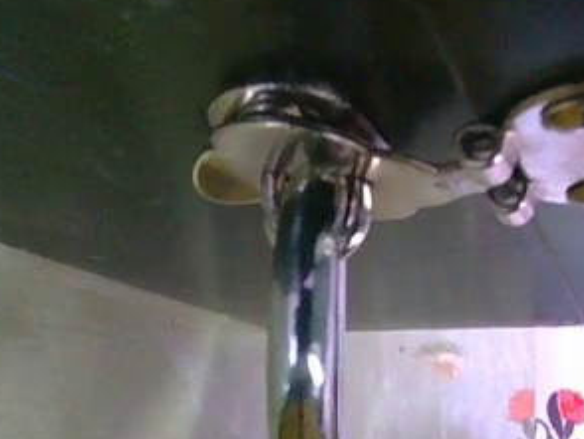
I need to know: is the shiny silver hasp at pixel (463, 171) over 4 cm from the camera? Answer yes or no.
Yes.
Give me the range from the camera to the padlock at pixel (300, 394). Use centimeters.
6.2 cm.
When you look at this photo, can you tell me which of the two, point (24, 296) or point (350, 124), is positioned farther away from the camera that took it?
Point (24, 296).
